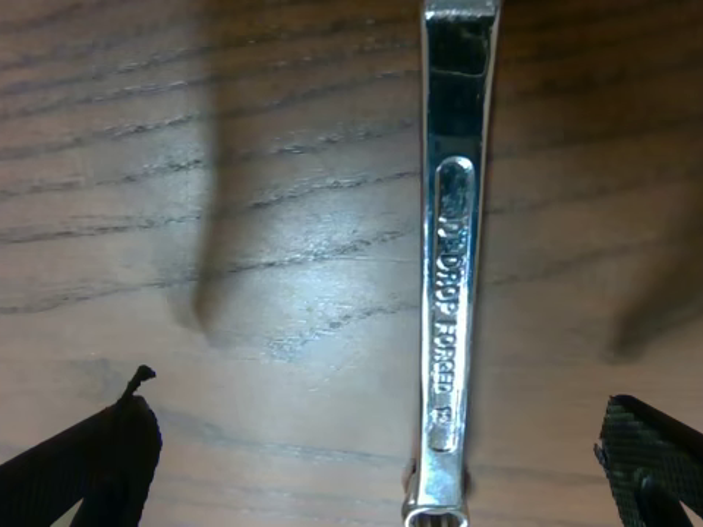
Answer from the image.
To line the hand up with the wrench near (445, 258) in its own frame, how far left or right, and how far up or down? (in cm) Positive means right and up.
[1.3, 3.5]
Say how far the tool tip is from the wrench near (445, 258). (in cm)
3.8
